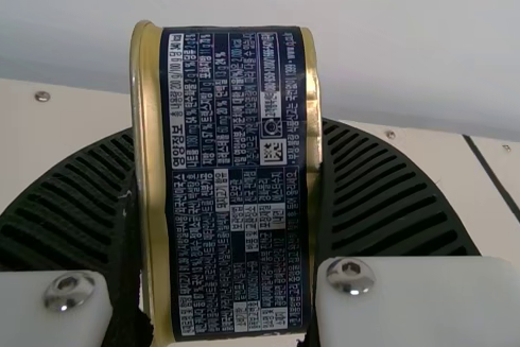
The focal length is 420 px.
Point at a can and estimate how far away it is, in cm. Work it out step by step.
Position in the image: (239, 181)
Endpoints: (221, 28), (240, 336)
Size in pixels = √((240 − 221)² + (336 − 28)²) = 309 px
Physical size ≈ 7.9 cm
Depth = focal length × physical size / size in pixels = 420 × 7.9 / 309 = 10.7 cm
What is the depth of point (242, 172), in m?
0.102
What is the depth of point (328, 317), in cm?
6.1
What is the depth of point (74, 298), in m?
0.063
